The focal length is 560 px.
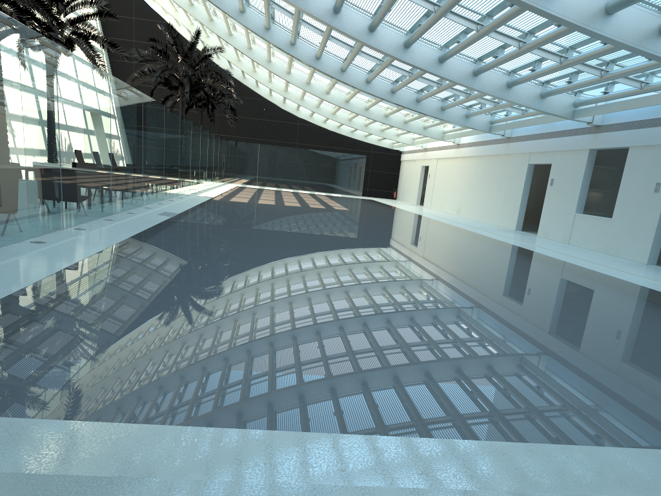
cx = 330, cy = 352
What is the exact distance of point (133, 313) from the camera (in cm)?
479

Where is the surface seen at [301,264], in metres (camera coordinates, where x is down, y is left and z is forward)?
(-1.29, 0.42, 8.22)

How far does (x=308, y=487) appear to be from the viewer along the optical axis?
2344 mm

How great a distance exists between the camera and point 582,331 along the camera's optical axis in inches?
230

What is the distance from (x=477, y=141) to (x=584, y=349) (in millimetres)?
21498

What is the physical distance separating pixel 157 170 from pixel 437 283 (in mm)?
11055

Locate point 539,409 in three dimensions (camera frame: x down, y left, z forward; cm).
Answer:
(36, -134, 359)

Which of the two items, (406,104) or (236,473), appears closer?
(236,473)

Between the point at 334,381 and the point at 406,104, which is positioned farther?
the point at 406,104

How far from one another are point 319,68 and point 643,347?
57.3 feet

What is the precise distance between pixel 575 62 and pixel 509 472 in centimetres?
1145

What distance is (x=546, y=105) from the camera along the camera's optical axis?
14808 millimetres

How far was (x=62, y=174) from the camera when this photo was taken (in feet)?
28.6

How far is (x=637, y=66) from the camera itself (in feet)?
35.4

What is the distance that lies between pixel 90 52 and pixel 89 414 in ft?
63.7

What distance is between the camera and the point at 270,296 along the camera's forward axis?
19.5ft

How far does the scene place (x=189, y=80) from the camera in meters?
25.2

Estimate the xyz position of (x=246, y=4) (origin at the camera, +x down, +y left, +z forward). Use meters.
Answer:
(-11.62, 2.79, 18.77)

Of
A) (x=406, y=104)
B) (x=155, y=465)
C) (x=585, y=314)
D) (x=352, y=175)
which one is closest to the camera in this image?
(x=155, y=465)

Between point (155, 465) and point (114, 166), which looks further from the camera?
point (114, 166)

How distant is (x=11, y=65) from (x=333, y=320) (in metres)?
5.27

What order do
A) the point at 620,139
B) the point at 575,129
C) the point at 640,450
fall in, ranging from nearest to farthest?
the point at 640,450 → the point at 620,139 → the point at 575,129

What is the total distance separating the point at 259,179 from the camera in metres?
37.0
